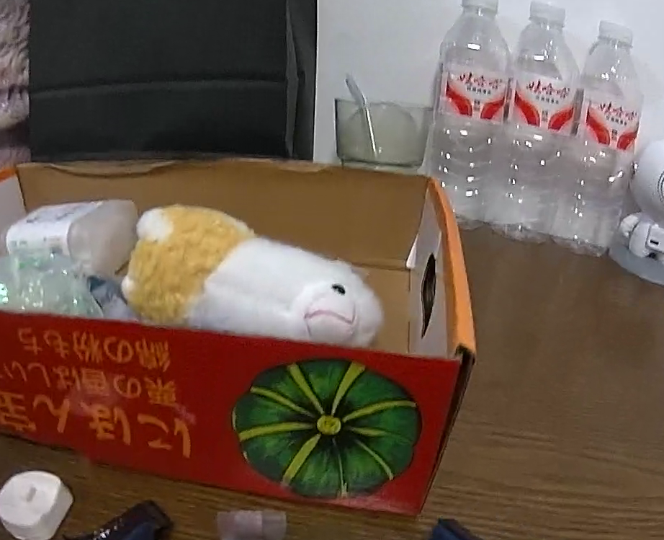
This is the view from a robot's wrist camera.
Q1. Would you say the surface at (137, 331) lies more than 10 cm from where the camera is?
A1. yep

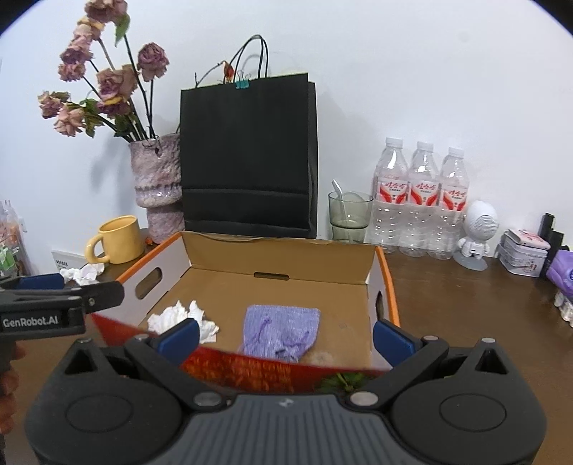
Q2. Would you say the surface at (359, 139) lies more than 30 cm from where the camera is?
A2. yep

